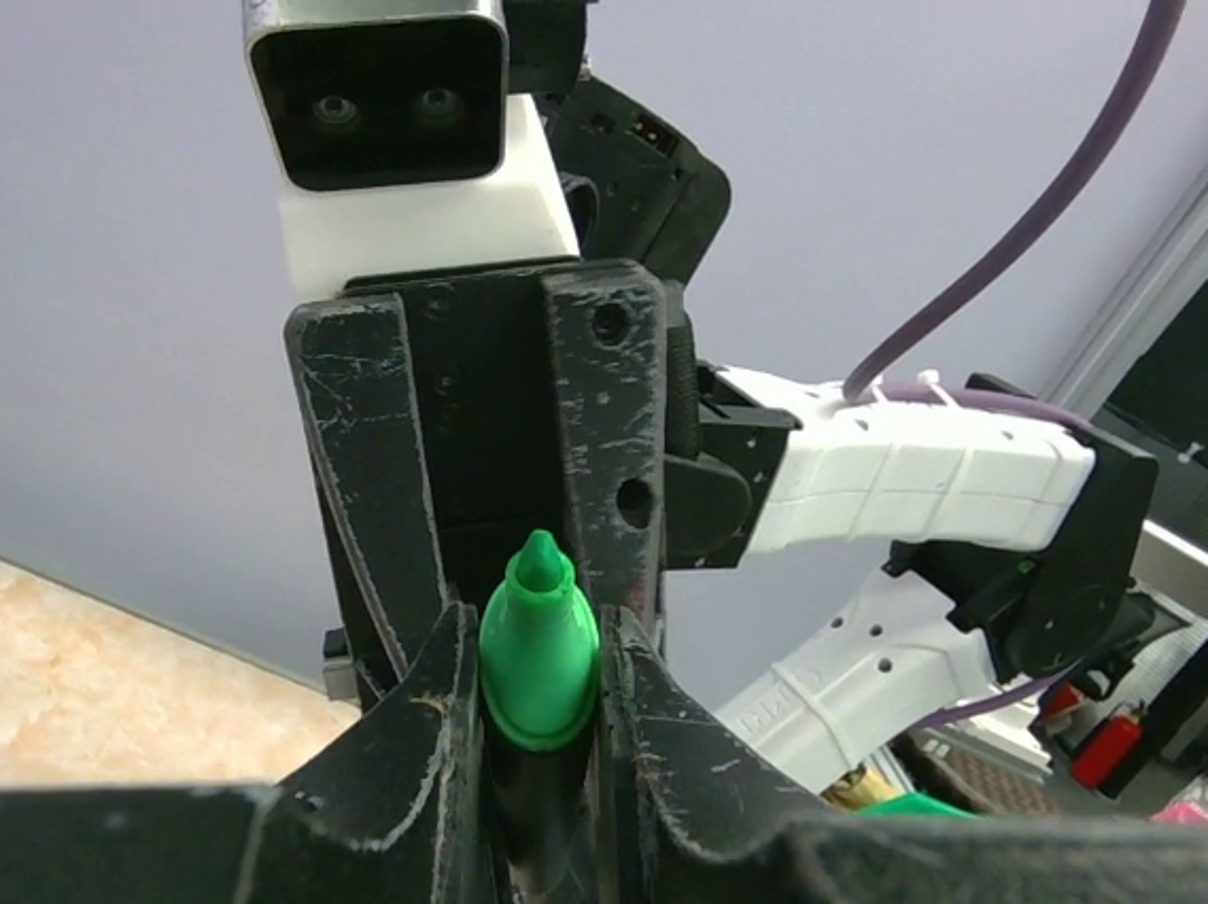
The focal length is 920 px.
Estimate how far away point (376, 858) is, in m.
0.059
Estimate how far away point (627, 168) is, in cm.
24.1
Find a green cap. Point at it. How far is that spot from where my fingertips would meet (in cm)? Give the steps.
Where the fingertips would meet: at (543, 628), depth ~ 14.9 cm
Green cap: at (538, 627), depth ~ 11.1 cm
Forward = object depth - fingertip depth = 11.1 - 14.9 = -3.8 cm
Right of the fingertips ~ -0.1 cm
Down from the fingertips ~ -0.5 cm
Distance = sqrt(forward**2 + right**2 + down**2) = sqrt((-3.8)**2 + (-0.1)**2 + (-0.5)**2) = 3.8 cm
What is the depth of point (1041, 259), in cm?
66.9
